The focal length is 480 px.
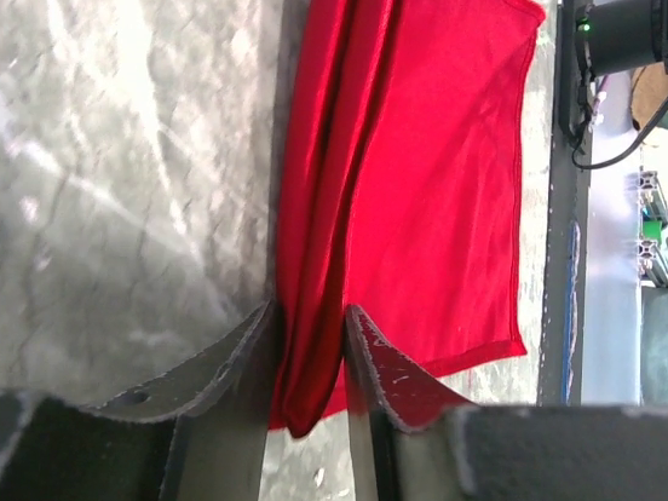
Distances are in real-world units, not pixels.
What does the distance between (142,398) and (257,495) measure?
0.174ft

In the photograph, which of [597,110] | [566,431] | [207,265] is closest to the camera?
[566,431]

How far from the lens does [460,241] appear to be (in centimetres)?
25.6

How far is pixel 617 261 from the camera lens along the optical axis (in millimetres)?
629

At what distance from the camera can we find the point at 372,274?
195mm

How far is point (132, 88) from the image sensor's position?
4.73 inches

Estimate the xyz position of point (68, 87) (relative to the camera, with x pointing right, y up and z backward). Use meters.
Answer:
(-0.061, 0.037, -0.108)

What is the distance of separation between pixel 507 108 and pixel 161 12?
24.5 cm

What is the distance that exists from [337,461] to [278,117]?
0.420 ft

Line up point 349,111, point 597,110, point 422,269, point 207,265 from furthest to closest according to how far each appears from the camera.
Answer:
point 597,110, point 422,269, point 349,111, point 207,265

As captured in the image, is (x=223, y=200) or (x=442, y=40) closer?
(x=223, y=200)

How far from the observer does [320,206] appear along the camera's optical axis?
0.158 m

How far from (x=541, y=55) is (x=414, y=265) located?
0.269 meters

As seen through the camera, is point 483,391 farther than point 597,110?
No

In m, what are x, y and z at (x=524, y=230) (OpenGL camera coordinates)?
(0.139, 0.014, -0.347)

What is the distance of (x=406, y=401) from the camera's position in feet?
0.249

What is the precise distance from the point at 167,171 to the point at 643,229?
3.022 ft

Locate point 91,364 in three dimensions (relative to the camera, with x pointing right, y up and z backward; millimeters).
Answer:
(-58, -27, -110)

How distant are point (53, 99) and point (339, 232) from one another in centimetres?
8.9

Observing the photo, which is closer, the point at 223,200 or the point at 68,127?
the point at 68,127

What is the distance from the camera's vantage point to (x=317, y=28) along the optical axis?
0.162 meters

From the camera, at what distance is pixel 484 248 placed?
285 mm

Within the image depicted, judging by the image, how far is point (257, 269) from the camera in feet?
0.494
